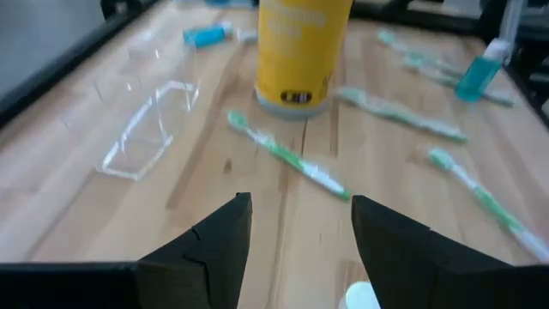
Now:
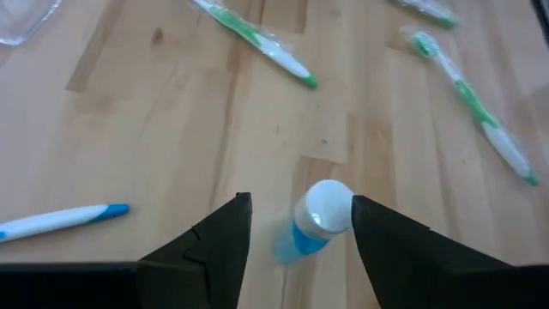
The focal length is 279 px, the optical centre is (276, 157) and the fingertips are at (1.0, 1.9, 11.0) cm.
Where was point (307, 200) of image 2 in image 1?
[346, 299]
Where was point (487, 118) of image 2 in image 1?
[509, 220]
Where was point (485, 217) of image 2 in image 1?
out of view
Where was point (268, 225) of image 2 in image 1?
out of view
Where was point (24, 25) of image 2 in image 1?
[142, 164]
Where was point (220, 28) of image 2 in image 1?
[272, 157]
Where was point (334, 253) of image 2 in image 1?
out of view
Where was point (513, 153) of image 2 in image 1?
[544, 254]
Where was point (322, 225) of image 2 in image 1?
out of view
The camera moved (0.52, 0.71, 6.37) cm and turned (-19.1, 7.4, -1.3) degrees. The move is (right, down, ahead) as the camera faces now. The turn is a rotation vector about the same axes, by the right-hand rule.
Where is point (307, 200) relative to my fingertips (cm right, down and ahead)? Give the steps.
Same point in image 1: (346, 299)
Lens distortion: small
Corrected for the turn = (346, 299) rotated by (19.1, -7.4, 1.3) degrees = (302, 195)
Shift in x = 302 − 307 = -5 px, too small to triangulate
Estimated depth ≈ 12.8 cm
Right of the camera = (x − centre x) × depth / focal length = (307 − 276) × 12.8 / 279 = 1.4 cm
Down from the camera = (y − centre y) × depth / focal length = (200 − 157) × 12.8 / 279 = 2.0 cm
From the fingertips = (right, down, depth) − fingertips = (1.4, 2.0, 12.8) − (1.0, 1.9, 11.0) = (0.4, 0.1, 1.8) cm
Between the fingers? no
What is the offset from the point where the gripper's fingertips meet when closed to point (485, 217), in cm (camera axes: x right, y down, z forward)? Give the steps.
Same point in image 1: out of view, so can't triangulate
Estimated depth ≈ 23.8 cm
Right of the camera ≈ 18.1 cm
Down from the camera ≈ 5.2 cm
From the fingertips = (right, down, depth) − fingertips = (18.1, 5.2, 23.8) − (1.0, 1.9, 11.0) = (17.1, 3.3, 12.8) cm
Between the fingers? no
